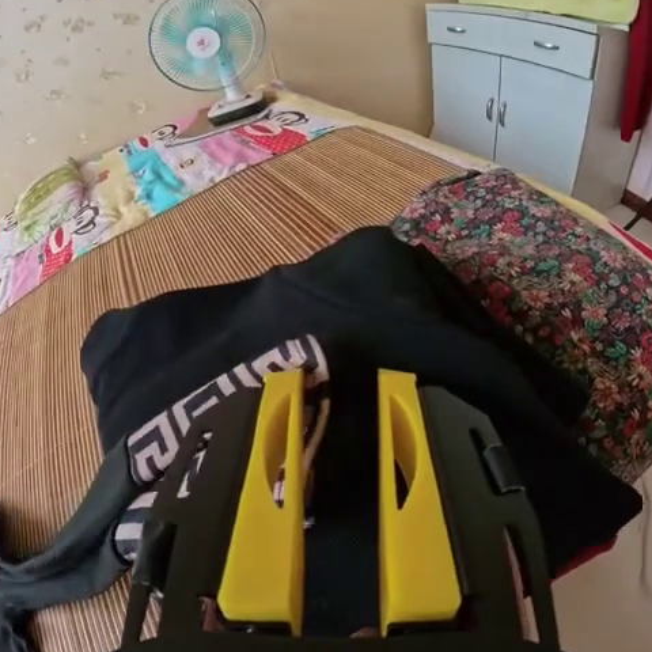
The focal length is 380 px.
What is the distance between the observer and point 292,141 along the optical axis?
0.993m

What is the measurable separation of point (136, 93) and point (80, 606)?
5.372 feet

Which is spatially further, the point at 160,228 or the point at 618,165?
the point at 618,165

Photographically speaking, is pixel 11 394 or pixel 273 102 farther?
pixel 273 102

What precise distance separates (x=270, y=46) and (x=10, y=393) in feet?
4.961

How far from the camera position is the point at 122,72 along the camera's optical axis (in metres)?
1.194

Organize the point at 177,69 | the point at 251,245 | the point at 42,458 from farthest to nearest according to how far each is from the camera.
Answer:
the point at 177,69, the point at 251,245, the point at 42,458

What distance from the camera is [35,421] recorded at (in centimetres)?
53.1

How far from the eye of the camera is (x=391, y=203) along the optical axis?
711mm

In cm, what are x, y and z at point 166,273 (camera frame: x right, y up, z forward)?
(-31.2, 10.8, 71.3)

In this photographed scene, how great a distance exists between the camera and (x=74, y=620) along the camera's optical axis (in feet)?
0.995

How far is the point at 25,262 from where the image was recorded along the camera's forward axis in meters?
0.948

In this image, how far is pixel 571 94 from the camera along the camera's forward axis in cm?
108.5

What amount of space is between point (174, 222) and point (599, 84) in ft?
4.758

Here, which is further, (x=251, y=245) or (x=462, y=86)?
(x=462, y=86)

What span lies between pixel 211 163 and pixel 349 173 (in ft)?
1.465

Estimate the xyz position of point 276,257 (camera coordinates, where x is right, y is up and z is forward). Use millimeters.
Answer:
(-88, 121, 669)

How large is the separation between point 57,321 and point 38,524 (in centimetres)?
44.4

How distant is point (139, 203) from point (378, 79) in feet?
4.163

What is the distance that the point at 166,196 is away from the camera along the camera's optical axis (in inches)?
37.62

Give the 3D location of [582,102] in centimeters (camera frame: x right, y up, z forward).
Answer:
(89.0, 83.7, 106.2)

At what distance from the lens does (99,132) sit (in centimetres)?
129.6

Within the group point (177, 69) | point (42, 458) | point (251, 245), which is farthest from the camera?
point (177, 69)
